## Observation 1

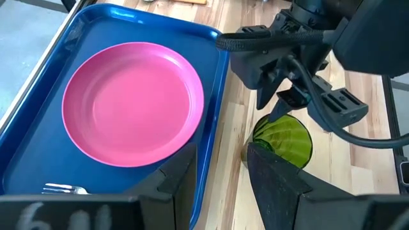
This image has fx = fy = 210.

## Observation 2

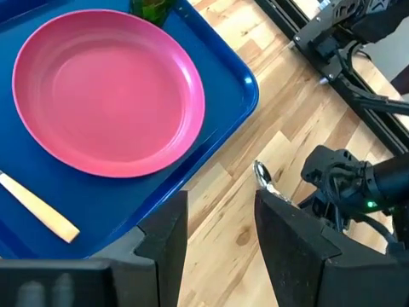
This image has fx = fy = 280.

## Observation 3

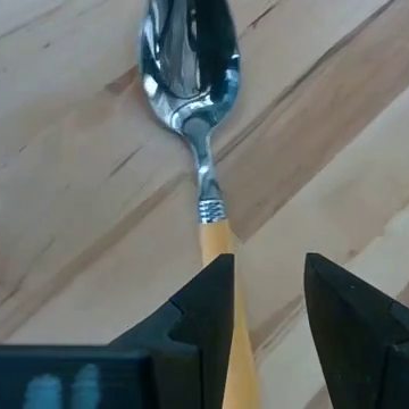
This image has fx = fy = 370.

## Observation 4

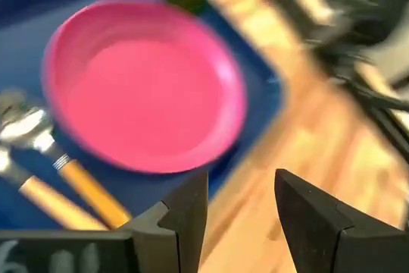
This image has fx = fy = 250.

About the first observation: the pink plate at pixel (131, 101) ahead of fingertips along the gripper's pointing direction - 29.6 cm
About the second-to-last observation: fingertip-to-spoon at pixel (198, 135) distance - 7.3 cm
